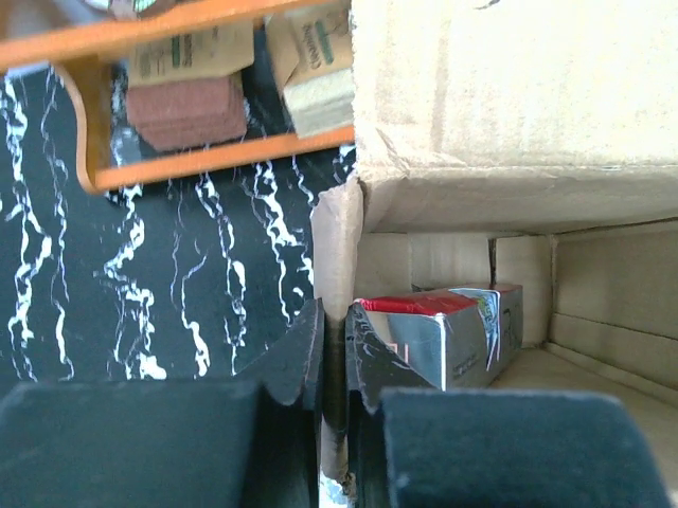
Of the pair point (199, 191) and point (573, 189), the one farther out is point (199, 191).
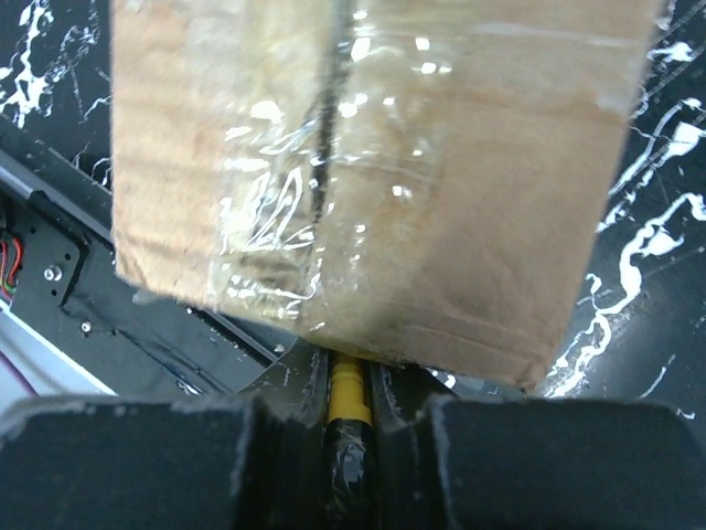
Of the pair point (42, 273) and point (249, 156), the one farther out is point (42, 273).
